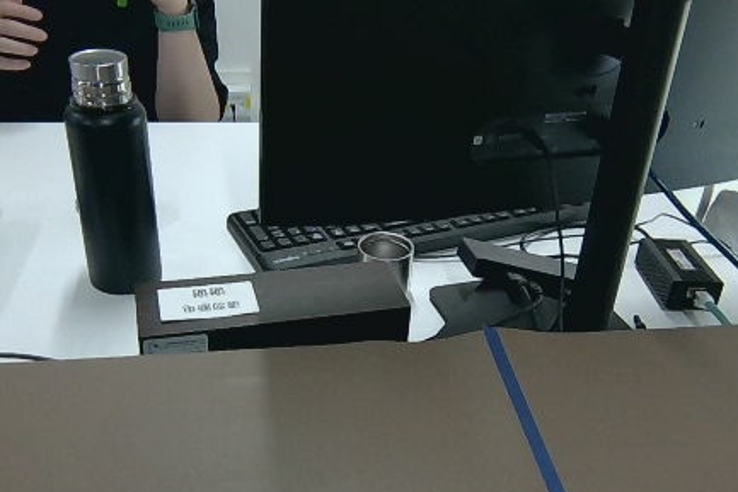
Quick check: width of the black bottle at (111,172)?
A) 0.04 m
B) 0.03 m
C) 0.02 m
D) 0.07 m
D
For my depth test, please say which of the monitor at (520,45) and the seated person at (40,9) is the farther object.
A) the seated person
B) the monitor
A
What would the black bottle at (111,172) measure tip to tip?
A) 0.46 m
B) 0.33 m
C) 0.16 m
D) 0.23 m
D
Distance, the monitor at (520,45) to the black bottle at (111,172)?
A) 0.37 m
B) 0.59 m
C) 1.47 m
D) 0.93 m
A
